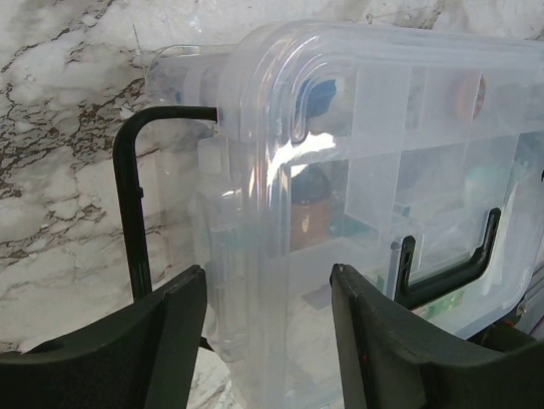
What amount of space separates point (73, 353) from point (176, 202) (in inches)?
7.26

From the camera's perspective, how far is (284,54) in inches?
4.34

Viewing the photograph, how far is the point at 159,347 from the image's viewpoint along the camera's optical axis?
0.089m

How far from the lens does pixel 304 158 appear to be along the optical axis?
123 millimetres

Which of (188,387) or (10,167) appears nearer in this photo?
(188,387)

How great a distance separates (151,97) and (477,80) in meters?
0.159

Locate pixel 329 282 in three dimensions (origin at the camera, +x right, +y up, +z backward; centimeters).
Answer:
(2.2, -3.0, -14.9)

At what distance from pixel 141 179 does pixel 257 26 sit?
0.116m

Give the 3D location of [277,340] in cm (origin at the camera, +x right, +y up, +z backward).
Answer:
(0.2, -4.8, -13.7)

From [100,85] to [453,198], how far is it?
0.185 meters

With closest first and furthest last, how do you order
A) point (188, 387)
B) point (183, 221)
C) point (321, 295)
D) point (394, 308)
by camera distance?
point (394, 308), point (188, 387), point (321, 295), point (183, 221)

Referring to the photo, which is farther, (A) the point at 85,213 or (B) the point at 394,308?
(A) the point at 85,213

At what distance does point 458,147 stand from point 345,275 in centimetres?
8.9

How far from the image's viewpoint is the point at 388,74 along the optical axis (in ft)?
0.442

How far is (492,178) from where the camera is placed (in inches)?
7.71

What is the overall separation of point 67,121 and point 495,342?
22.96 inches

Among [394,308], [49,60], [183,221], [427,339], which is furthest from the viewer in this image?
[183,221]

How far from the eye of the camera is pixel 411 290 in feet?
0.610

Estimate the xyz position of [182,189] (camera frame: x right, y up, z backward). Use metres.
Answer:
(-0.055, 0.009, -0.248)

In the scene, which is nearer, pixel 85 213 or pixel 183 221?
pixel 85 213

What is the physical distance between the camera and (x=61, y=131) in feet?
0.668

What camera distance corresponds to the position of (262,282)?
0.417ft

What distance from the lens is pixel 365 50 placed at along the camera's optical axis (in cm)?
12.5
